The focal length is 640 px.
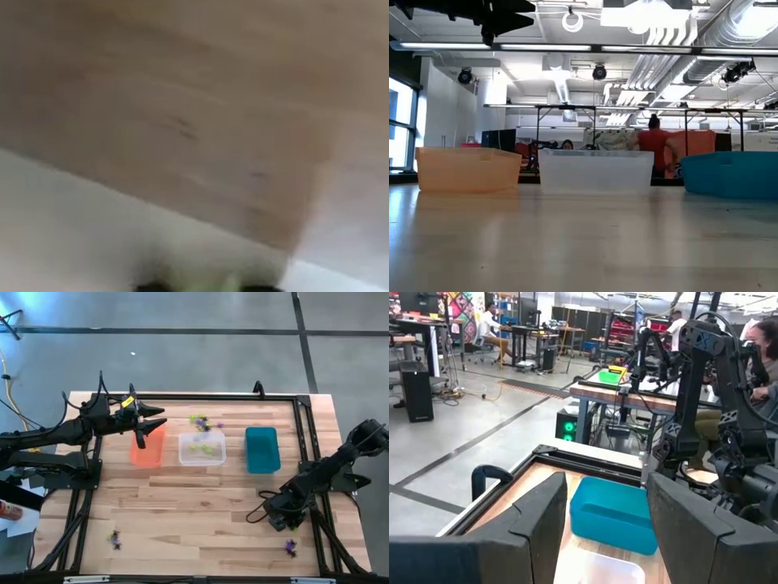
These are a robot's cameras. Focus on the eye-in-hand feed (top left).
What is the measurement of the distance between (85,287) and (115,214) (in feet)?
0.071

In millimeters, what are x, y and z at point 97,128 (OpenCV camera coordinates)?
(-11, -2, 75)

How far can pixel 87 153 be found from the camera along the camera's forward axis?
7.8cm

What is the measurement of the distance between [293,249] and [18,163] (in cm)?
4.1

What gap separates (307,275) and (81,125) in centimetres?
4.5

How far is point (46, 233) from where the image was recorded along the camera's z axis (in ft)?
0.304

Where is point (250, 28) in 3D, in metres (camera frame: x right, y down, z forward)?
(0.005, -0.011, 0.063)

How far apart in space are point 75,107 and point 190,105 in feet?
0.042

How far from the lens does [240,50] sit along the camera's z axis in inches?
2.56

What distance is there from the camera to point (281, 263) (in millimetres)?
96

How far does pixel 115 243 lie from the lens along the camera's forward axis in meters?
0.094

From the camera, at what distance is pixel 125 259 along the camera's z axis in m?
0.097

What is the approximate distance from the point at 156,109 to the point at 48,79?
1.2 cm

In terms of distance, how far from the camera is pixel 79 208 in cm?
8.7

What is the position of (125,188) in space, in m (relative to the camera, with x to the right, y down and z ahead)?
(-0.009, 0.006, 0.083)

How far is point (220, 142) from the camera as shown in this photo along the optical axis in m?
0.076

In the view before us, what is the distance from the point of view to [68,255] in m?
0.097
